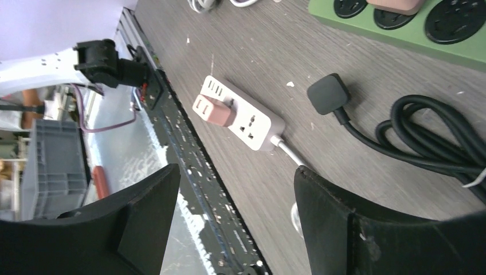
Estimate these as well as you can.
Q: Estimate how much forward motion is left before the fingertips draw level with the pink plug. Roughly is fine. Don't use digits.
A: fifteen centimetres
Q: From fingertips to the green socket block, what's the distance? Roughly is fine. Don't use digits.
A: nineteen centimetres
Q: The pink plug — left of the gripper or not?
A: yes
